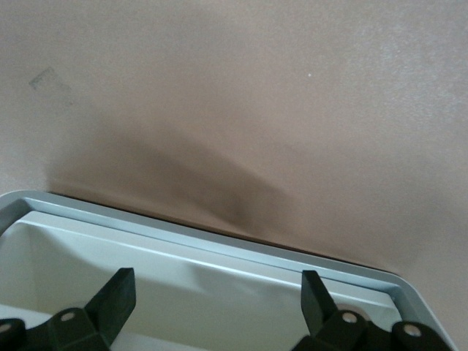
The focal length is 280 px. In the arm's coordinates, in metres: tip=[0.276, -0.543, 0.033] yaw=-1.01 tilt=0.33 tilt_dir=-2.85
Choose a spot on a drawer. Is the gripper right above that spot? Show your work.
Drawer: at (219, 244)
Where the gripper would land: (221, 269)
Gap right in the picture ≈ -0.003 m
Gap up in the picture ≈ 0.010 m
Picture right, in the arm's axes = (cos(yaw), sin(yaw)) = (cos(-1.01), sin(-1.01)) = (0.532, -0.847)
Picture up, in the arm's axes = (-sin(yaw), cos(yaw)) = (0.847, 0.532)
Move = gap right * picture right + gap up * picture up = -0.003 * (0.532, -0.847) + 0.010 * (0.847, 0.532) = (0.007, 0.008) m
Goal = tip + move = (0.276, -0.543) + (0.007, 0.008) = (0.283, -0.535) m
Length of the move = sqrt(0.007^2 + 0.008^2) = 0.011 m
Lined up (within 0.02 m)? 0.011 < 0.02, so yes
